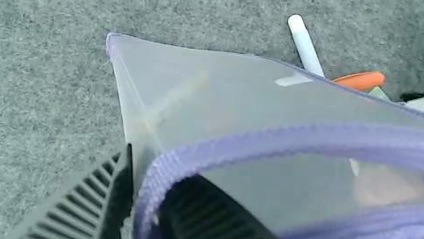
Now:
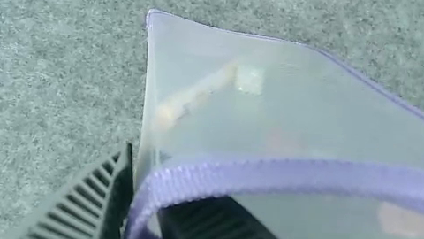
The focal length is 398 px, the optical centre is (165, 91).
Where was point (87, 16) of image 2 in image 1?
[12, 44]
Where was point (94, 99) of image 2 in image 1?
[32, 123]
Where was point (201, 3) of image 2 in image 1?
[121, 10]
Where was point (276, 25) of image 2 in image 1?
[197, 17]
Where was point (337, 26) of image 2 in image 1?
[255, 8]
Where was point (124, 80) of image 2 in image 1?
[60, 99]
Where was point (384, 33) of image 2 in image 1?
[299, 6]
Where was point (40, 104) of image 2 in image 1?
out of view
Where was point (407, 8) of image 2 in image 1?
out of view
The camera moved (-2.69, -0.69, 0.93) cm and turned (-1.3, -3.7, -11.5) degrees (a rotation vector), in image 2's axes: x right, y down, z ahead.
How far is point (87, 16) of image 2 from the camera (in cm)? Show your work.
In image 1: (12, 44)
Lens distortion: small
Corrected for the turn = (12, 44) rotated by (1.3, 3.7, 11.5) degrees = (53, 9)
Shift in x = 53 - 87 = -34 px
Pixels from centre = 53 - 165 = -112 px
Depth = (focal length * move right - pixels from centre * move ahead) / shift = (398 * (-2.69) - (-112) * 0.93) / (-34) = (-1070.62 - (-104.16)) / (-34) = -966.46 / (-34) = 28.4 cm
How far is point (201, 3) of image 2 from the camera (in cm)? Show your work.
In image 1: (121, 10)
Lens distortion: small
Corrected for the turn = (121, 10) rotated by (1.3, 3.7, 11.5) degrees = (164, -4)
Shift in x = 164 - 201 = -37 px
Pixels from centre = 164 - 165 = -1 px
Depth = (focal length * move right - pixels from centre * move ahead) / shift = (398 * (-2.69) - (-1) * 0.93) / (-37) = (-1070.62 - (-0.93)) / (-37) = -1069.69 / (-37) = 28.9 cm
